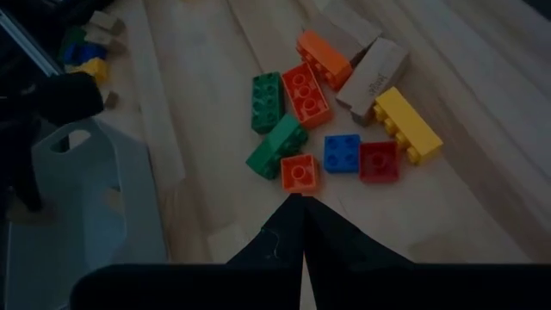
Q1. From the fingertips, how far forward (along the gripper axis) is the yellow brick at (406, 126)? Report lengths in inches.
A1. 5.1 inches.

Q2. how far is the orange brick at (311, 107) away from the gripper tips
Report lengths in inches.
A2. 7.6 inches.

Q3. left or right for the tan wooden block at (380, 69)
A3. Right.

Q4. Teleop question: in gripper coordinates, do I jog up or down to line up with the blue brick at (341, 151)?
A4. Down.

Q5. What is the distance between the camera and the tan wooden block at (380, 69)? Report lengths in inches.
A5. 10.4 inches.

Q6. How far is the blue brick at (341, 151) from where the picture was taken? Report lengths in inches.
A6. 10.1 inches.

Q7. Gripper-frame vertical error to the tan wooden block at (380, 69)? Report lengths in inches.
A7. Up by 1.6 inches.

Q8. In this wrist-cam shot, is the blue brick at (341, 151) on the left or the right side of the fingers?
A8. Right.

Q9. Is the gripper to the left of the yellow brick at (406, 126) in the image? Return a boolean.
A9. True

